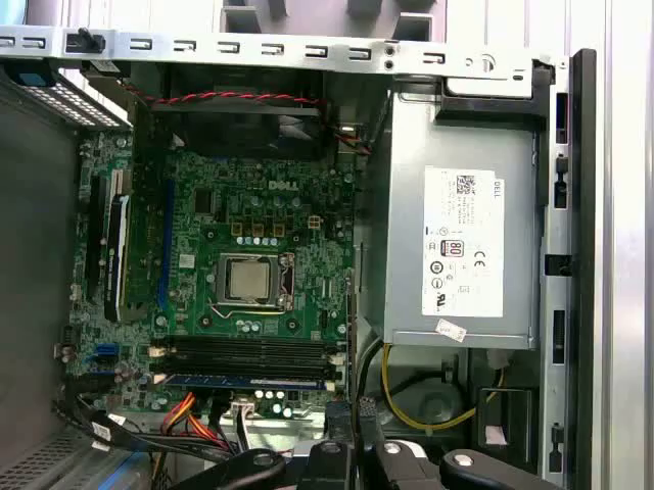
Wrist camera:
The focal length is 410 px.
- the surface at <614, 200> z distance from camera: 37 centimetres
- the surface at <50, 189> distance from lens: 32 centimetres
- the surface at <334, 144> depth (from camera): 33 centimetres
- the surface at <58, 244> depth (from camera): 33 centimetres
- straight-line distance the surface at <467, 384> to the surface at <50, 189>: 39 centimetres
- viewer distance to the surface at <141, 425>: 34 centimetres
